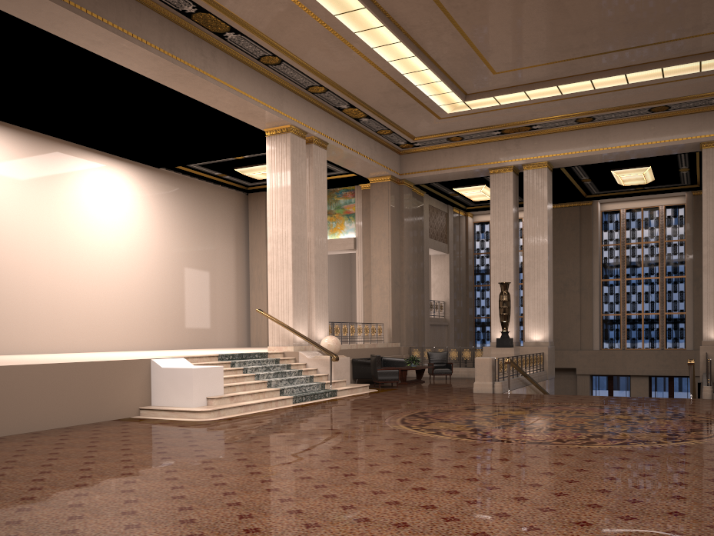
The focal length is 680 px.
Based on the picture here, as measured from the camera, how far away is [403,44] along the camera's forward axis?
14551 mm

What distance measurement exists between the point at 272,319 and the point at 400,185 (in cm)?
839

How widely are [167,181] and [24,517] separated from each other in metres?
17.0

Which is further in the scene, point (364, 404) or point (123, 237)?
point (123, 237)

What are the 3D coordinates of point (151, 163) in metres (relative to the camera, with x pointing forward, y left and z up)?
(20.03, 5.91, 2.97)

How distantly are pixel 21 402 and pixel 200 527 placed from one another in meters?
6.12

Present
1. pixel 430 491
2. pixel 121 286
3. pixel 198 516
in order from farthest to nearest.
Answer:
1. pixel 121 286
2. pixel 430 491
3. pixel 198 516

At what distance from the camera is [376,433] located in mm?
8966

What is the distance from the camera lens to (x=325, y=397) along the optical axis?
14.2m

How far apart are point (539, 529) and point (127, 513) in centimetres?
302

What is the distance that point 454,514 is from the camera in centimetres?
477

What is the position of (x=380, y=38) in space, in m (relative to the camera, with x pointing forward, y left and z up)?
(14.26, -0.47, 4.59)

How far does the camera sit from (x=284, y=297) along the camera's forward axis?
16.3 meters

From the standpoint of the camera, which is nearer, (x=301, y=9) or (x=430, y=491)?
(x=430, y=491)

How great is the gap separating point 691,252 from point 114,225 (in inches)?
764

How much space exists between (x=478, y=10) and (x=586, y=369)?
625 inches

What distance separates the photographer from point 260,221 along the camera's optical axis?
23.9 meters

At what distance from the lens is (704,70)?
52.5 ft

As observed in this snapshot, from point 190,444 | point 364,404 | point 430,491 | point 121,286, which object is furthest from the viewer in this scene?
point 121,286

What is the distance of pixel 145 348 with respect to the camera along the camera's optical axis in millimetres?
19542

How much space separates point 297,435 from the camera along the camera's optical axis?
29.0 feet

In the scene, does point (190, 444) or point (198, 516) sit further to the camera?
point (190, 444)

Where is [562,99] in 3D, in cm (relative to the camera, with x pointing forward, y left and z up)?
(1787, -526, 427)
